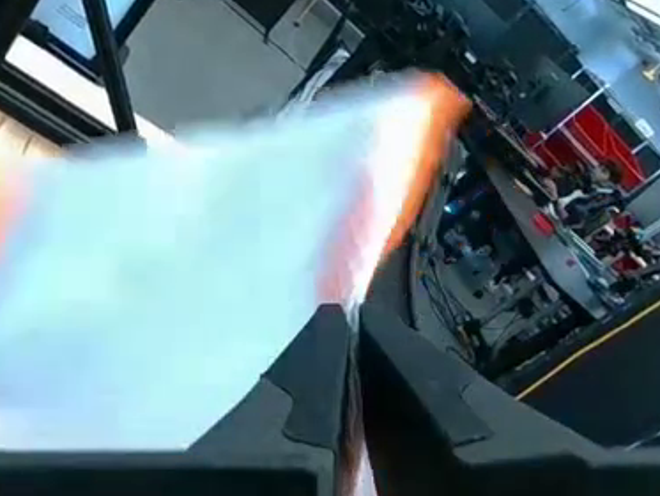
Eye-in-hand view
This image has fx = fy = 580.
Behind the spot at pixel (501, 247), at a greater camera distance, sits the spot at pixel (602, 78), by 0.7 m.
Looking through the camera, the spot at pixel (533, 78) is about 3.9 m away.
The camera is separated from the spot at pixel (655, 179) by 4.3 m.
